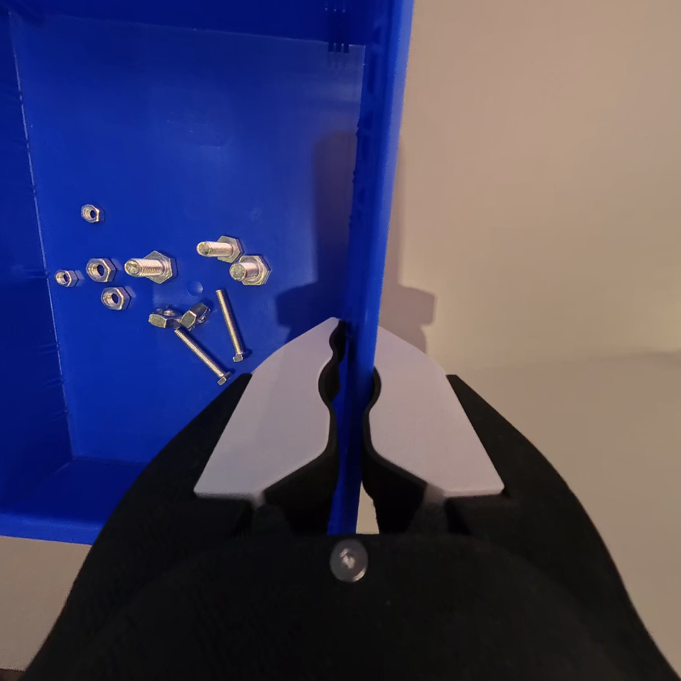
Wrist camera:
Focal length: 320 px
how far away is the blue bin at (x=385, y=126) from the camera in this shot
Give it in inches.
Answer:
3.3 in
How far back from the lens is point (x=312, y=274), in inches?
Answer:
7.4 in
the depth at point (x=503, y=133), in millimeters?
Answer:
165 mm
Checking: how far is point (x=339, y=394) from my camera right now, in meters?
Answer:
0.156 m
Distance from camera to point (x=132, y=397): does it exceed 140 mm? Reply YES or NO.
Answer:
YES
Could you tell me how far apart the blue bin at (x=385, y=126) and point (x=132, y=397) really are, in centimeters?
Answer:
21.8 cm
